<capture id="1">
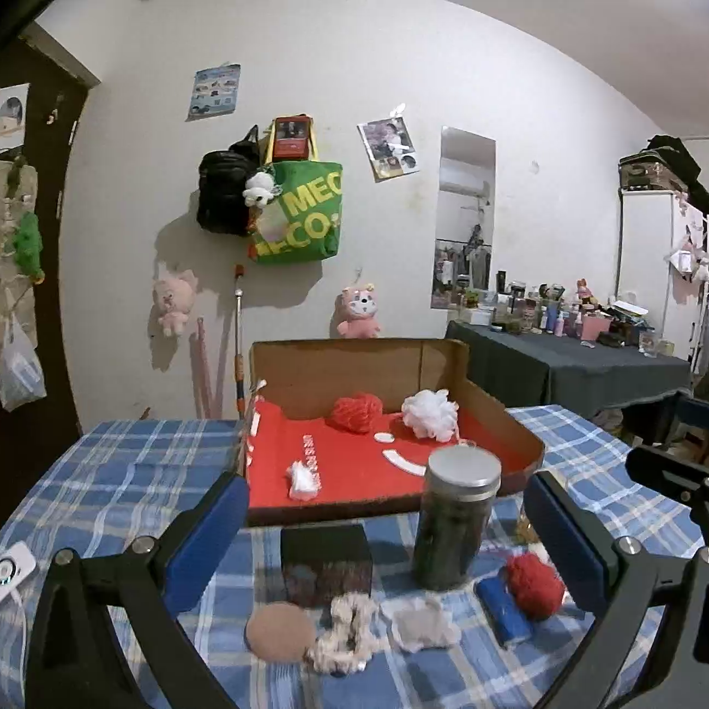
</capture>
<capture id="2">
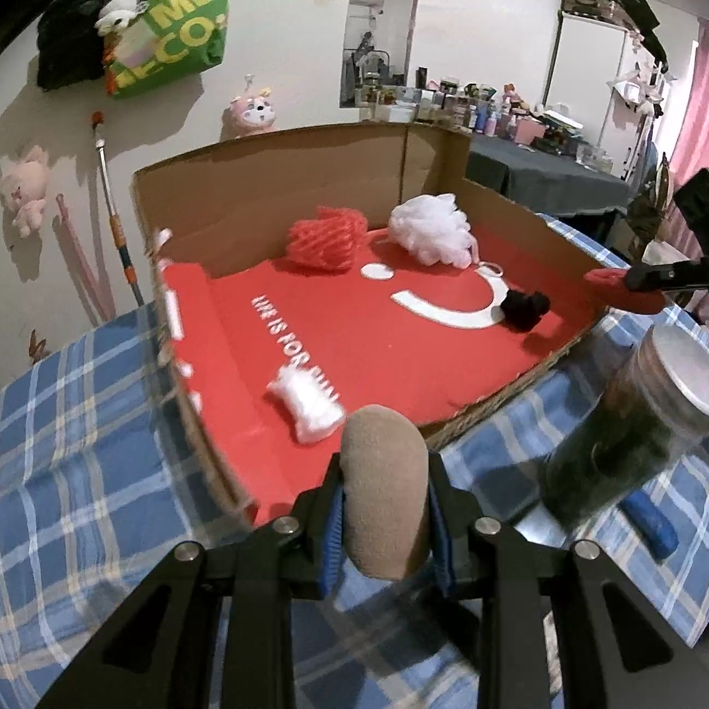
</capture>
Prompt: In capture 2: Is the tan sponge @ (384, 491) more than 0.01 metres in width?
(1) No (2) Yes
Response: 2

